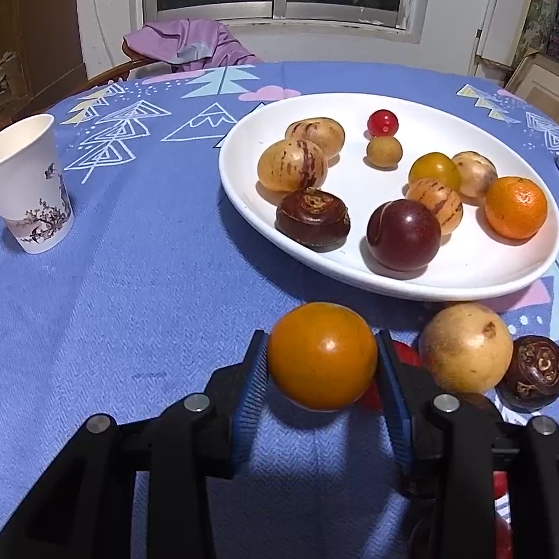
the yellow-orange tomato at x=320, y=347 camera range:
10 centimeters
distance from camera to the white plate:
20 centimeters
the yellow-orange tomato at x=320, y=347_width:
4 centimeters
